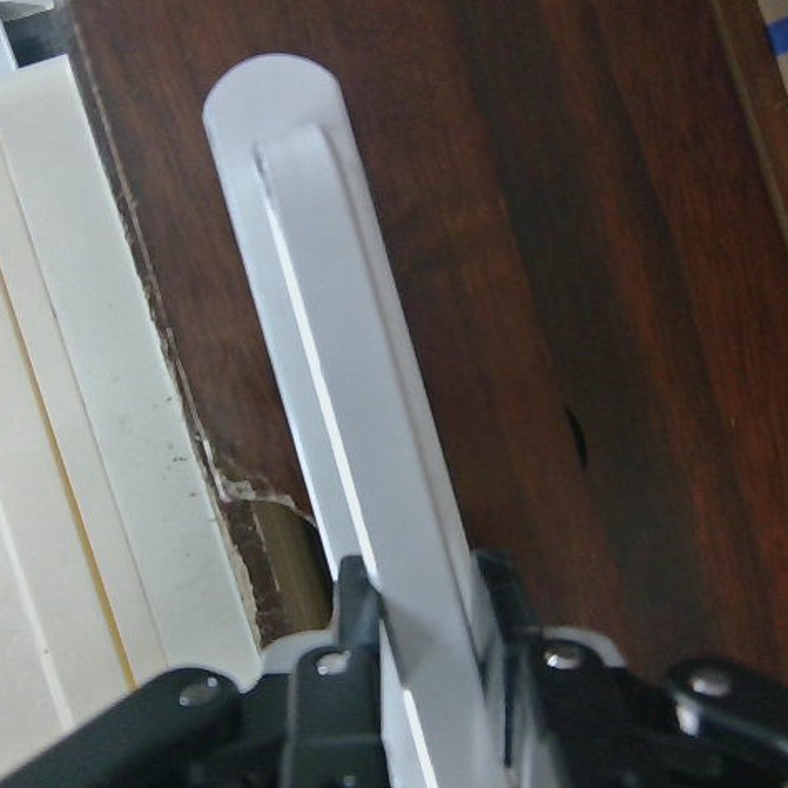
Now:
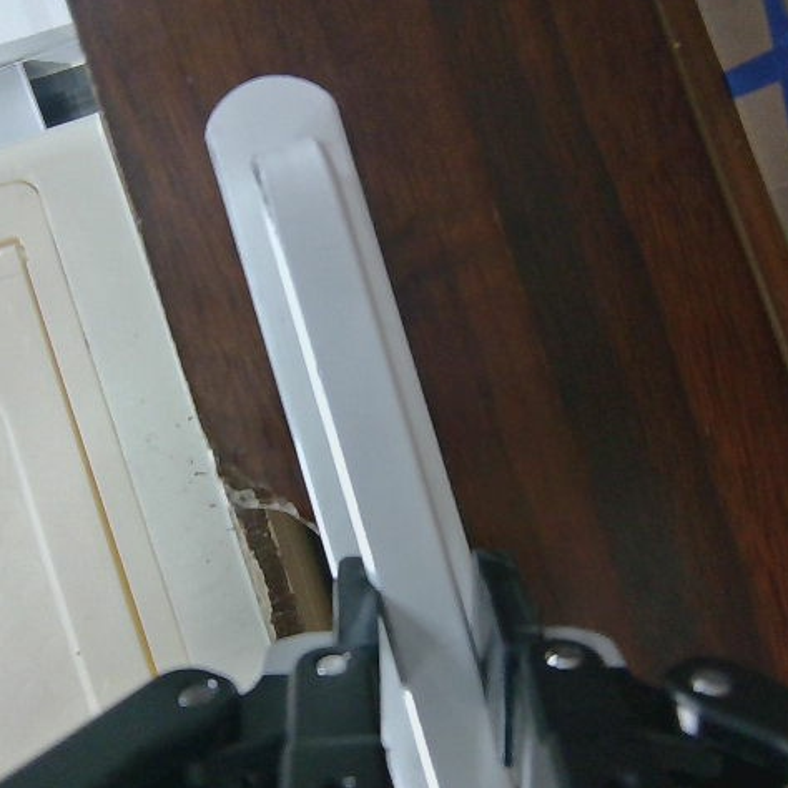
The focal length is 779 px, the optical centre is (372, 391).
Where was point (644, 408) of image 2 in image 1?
[665, 397]
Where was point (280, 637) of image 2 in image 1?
[271, 637]
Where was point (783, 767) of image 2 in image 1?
on the gripper
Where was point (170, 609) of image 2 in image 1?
[146, 605]
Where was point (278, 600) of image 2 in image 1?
[263, 599]
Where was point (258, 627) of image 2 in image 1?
[241, 627]
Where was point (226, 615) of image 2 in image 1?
[207, 613]
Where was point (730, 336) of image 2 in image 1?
[762, 320]
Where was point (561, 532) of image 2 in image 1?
[571, 530]
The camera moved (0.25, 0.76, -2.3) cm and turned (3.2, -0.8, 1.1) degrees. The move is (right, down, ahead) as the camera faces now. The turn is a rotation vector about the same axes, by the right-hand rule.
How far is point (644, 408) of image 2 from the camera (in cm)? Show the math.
Match in image 1: (665, 397)
Lens distortion: small
Corrected for the turn = (665, 397) rotated by (-3.2, 0.8, -1.1) degrees = (679, 435)
Parallax in x = 679 - 644 = 35 px
Pixels from centre = 679 - 372 = 307 px
Depth = (focal length * move right - pixels from centre * move ahead) / parallax = (779 * 0.25 - 307 * (-2.3)) / 35 = (194.75 - (-706.1)) / 35 = 900.85 / 35 = 25.7 cm
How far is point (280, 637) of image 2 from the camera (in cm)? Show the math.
Match in image 1: (271, 637)
Lens distortion: small
Corrected for the turn = (271, 637) rotated by (-3.2, 0.8, -1.1) degrees = (285, 687)
Parallax in y = 687 - 637 = 50 px
Pixels from centre = 687 - 391 = 296 px
Depth = (focal length * move down - pixels from centre * move ahead) / parallax = (779 * 0.76 - 296 * (-2.3)) / 50 = (592.04 - (-680.8)) / 50 = 1272.84 / 50 = 25.5 cm
